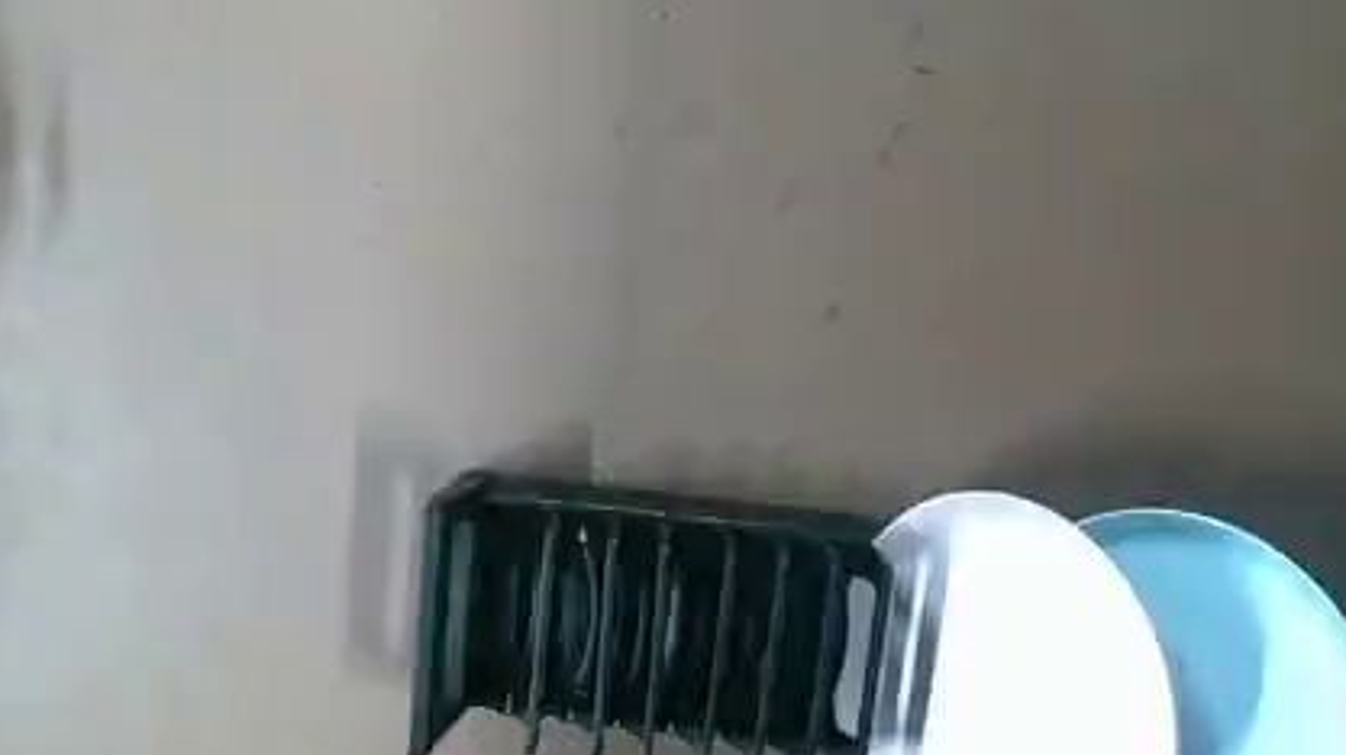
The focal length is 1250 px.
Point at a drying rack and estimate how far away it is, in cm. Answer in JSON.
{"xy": [650, 627], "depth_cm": 59.4}
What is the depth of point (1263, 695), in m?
0.54
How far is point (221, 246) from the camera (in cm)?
60.0
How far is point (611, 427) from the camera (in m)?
0.61
